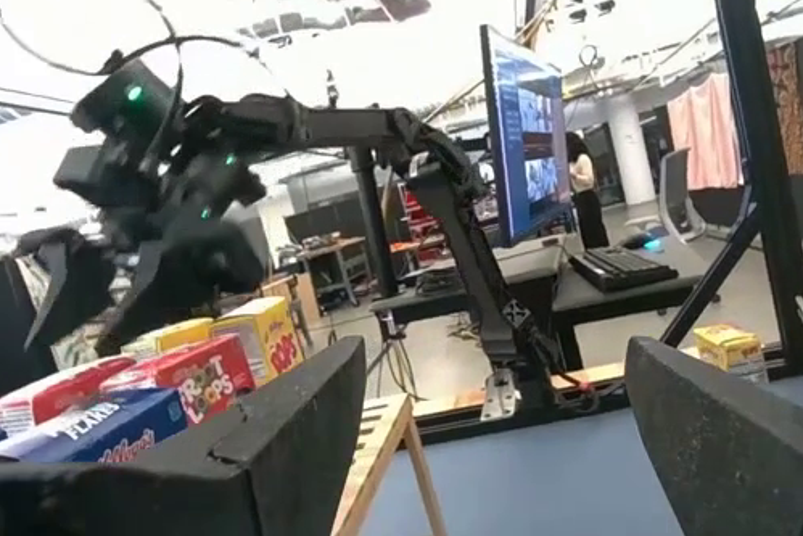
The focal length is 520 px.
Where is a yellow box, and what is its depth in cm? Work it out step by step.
Location: (726, 345)
Endpoints: (693, 336), (763, 361)
Apparent span = √((763 - 693)² + (361 - 336)²) = 74 px
Physical span ≈ 7.7 cm
Distance = focal length · physical span / apparent span = 520 · 7.7 / 74 = 54.1 cm
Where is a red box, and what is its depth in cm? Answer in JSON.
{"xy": [193, 361], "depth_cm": 31.1}
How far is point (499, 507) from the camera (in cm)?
56.9
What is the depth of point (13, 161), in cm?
481.4
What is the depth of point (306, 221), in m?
5.734
